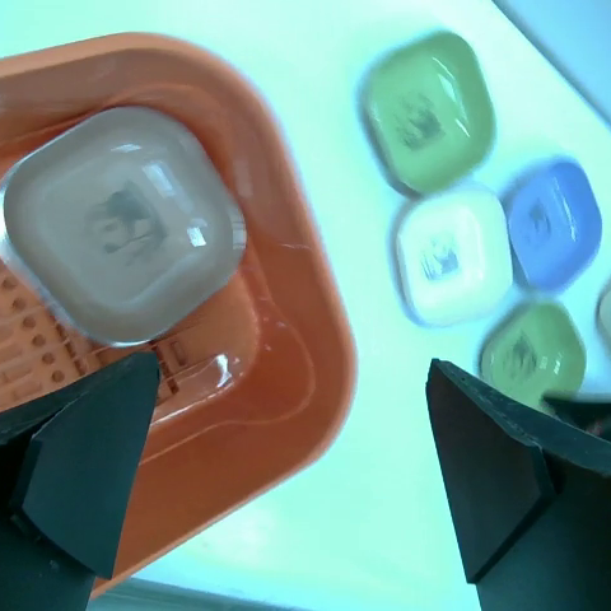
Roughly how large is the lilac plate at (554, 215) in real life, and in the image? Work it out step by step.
True size: about 14.5 cm
Opposite edges: (539, 169), (570, 282)
Size in the image = sqrt((570 - 539)^2 + (282 - 169)^2) = 117 px
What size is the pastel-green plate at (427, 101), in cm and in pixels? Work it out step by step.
True size: about 14.4 cm
Opposite edges: (404, 48), (457, 179)
Size in the image = sqrt((457 - 404)^2 + (179 - 48)^2) = 141 px
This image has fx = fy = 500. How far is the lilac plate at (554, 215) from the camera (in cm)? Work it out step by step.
Depth = focal length * true size / size in the image = 500 * 14.5 / 117 = 62.0 cm
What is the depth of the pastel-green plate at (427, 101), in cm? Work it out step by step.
Depth = focal length * true size / size in the image = 500 * 14.4 / 141 = 51.1 cm
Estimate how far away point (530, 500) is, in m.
0.08
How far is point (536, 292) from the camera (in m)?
0.63
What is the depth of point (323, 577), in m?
0.55
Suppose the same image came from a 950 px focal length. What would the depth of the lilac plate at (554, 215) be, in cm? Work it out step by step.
Depth = focal length * true size / size in the image = 950 * 14.5 / 117 = 117.7 cm
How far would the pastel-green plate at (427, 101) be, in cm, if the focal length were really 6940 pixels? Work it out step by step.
Depth = focal length * true size / size in the image = 6940 * 14.4 / 141 = 708.8 cm
